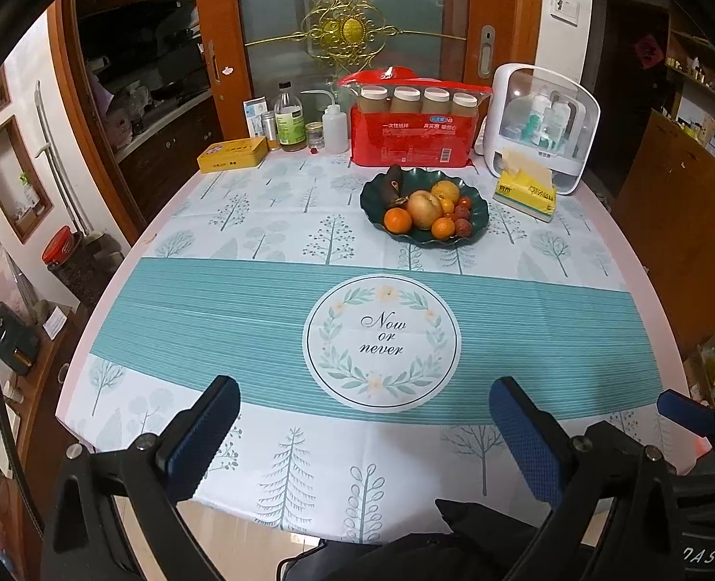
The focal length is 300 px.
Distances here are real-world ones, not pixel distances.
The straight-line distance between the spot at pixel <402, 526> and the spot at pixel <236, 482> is 18.5cm.
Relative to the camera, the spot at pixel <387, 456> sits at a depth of 28.2cm.
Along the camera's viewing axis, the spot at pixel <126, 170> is 104.4cm out.
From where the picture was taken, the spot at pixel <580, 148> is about 49.1cm away.
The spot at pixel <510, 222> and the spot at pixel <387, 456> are 48.2cm apart.
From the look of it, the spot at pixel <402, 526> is 23.0cm from the camera.
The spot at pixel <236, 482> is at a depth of 26.0cm.
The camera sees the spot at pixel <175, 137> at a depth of 137.9cm.
